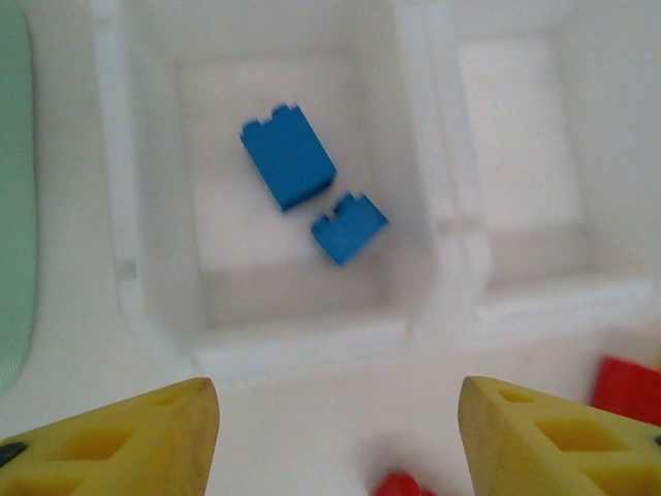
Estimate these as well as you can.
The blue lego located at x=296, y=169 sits 188 millimetres from the camera.
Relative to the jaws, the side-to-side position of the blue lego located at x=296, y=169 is 18 millimetres to the left.
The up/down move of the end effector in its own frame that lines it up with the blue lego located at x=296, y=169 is 23 millimetres up.
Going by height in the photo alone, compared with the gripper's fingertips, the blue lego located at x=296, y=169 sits higher.
